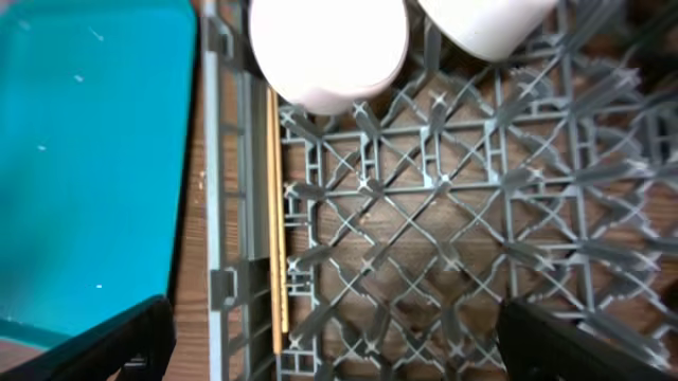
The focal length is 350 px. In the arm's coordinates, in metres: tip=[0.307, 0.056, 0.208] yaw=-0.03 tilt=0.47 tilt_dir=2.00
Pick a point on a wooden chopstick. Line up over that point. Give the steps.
Wooden chopstick: at (279, 212)
Going straight down, the gripper lands at: (391, 226)
Offset right in the picture ~ -0.100 m
Offset up in the picture ~ 0.012 m
Picture right, in the arm's axes = (cos(yaw), sin(yaw)) = (cos(-0.03), sin(-0.03)) = (1.000, -0.030)
Picture up, in the arm's axes = (-sin(yaw), cos(yaw)) = (0.030, 1.000)
Move = offset right * picture right + offset up * picture up = -0.100 * (1.000, -0.030) + 0.012 * (0.030, 1.000) = (-0.100, 0.015) m
Goal = tip + move = (0.307, 0.056) + (-0.100, 0.015) = (0.207, 0.071) m
Distance to move = sqrt((-0.100)**2 + 0.015**2) = 0.101 m
Lined up before the move (within 0.02 m)? 0.101 >= 0.02, so no
